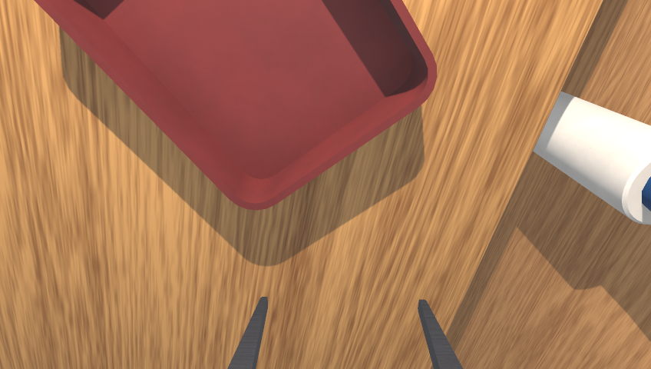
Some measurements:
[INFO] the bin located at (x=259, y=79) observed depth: 12.9 in
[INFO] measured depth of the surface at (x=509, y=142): 14.5 in
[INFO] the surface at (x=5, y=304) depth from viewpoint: 16.8 in
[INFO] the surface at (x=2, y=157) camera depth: 13.8 in
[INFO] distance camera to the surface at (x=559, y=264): 24.3 in
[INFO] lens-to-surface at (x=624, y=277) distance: 19.8 in
